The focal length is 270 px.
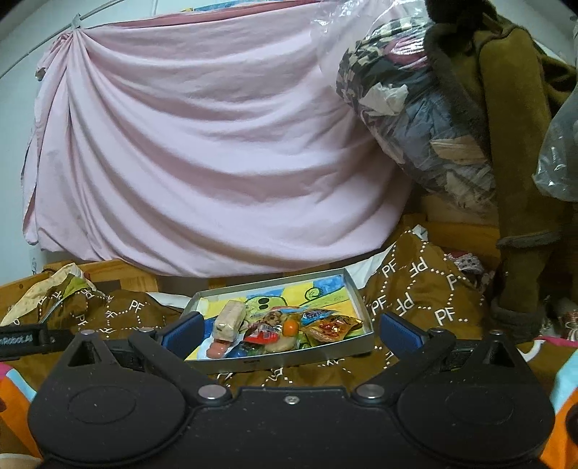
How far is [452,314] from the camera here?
337mm

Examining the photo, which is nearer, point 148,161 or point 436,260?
point 436,260

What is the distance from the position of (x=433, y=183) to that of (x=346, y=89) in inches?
10.46

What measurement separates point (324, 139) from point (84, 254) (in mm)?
773

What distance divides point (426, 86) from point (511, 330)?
15.82 inches

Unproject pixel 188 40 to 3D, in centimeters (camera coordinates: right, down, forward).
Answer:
(-29.8, -59.8, 56.1)

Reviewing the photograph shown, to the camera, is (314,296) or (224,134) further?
(224,134)

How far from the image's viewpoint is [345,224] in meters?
0.639

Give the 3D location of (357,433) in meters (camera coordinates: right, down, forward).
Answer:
(0.013, 0.036, 0.043)

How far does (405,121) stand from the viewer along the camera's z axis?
426mm

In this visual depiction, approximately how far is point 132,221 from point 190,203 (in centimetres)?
16.8

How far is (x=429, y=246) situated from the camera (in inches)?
16.74

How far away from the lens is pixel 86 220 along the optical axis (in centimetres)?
61.8

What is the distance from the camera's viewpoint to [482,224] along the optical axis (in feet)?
1.388

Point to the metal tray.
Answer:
[357, 288]

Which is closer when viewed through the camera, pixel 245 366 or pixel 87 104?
pixel 245 366

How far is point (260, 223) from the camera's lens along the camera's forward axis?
636mm

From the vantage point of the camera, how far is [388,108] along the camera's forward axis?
44.0cm
